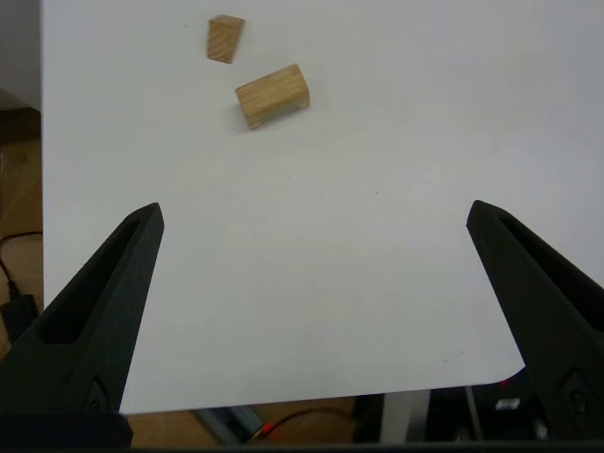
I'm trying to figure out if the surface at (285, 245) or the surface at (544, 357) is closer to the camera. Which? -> The surface at (544, 357)
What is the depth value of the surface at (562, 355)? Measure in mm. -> 82 mm
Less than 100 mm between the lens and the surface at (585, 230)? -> No
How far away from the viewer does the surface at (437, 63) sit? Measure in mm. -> 379 mm
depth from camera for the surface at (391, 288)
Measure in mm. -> 351 mm
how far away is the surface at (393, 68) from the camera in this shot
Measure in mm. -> 380 mm
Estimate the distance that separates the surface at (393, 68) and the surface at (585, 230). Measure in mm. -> 221 mm
